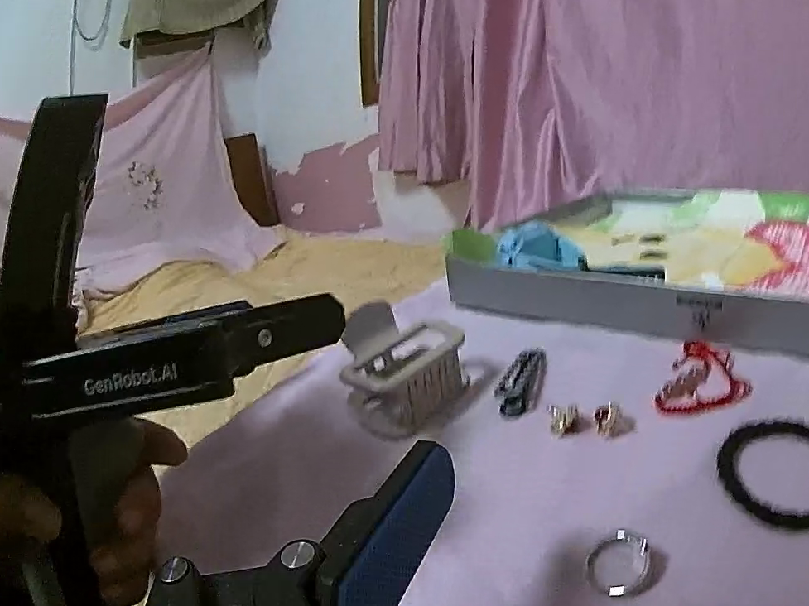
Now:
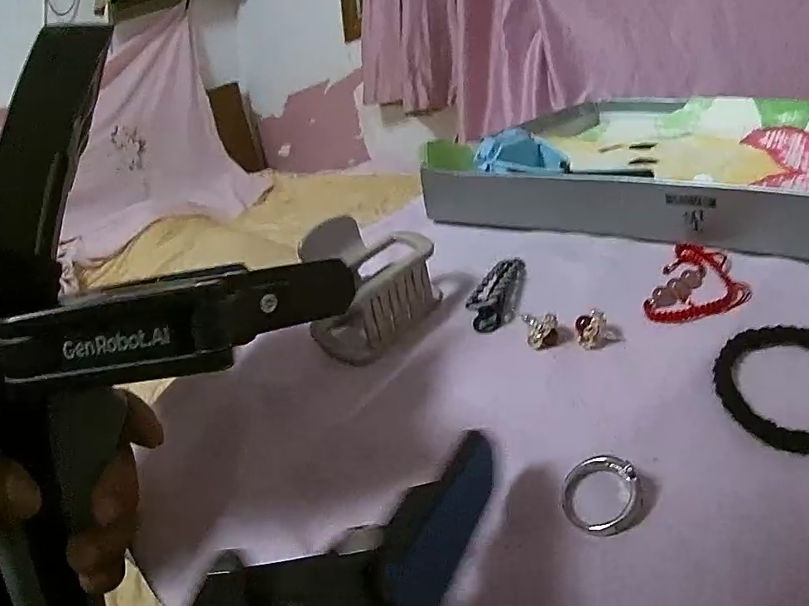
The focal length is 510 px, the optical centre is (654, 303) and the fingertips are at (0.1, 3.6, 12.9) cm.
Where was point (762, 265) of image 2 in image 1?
[762, 361]
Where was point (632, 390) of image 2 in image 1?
[645, 474]
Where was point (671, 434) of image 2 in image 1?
[679, 513]
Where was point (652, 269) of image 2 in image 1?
[663, 364]
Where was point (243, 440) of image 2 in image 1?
[282, 500]
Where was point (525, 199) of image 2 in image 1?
[545, 293]
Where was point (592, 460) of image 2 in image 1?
[611, 534]
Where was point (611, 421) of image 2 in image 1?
[627, 501]
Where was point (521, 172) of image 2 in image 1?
[542, 268]
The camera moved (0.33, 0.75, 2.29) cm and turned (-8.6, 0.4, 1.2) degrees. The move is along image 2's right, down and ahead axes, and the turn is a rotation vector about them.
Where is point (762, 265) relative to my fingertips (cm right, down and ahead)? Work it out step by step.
Same point in image 1: (762, 361)
Lens distortion: too large to triangulate
Estimated depth ≈ 22.6 cm
Right of the camera = (x - centre x) × depth / focal length = (762 - 654) × 22.6 / 510 = 4.8 cm
Down from the camera = (y - centre y) × depth / focal length = (265 - 303) × 22.6 / 510 = -1.7 cm
Offset = (right, down, depth) - fingertips = (4.8, -1.7, 22.6) - (0.1, 3.6, 12.9) = (4.7, -5.3, 9.7) cm
Between the fingers? no
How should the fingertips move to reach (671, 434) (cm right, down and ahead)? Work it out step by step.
Same point in image 1: (679, 513)
Lens distortion: small
Corrected for the turn = (679, 513) rotated by (8.6, -0.4, -1.2) degrees = (678, 428)
Disparity in x = 678 - 671 = 7 px, too small to triangulate
Estimated depth ≈ 14.5 cm
Right of the camera = (x - centre x) × depth / focal length = (671 - 654) × 14.5 / 510 = 0.5 cm
Down from the camera = (y - centre y) × depth / focal length = (434 - 303) × 14.5 / 510 = 3.7 cm
Offset = (right, down, depth) - fingertips = (0.5, 3.7, 14.5) - (0.1, 3.6, 12.9) = (0.4, 0.1, 1.6) cm
Between the fingers? maybe
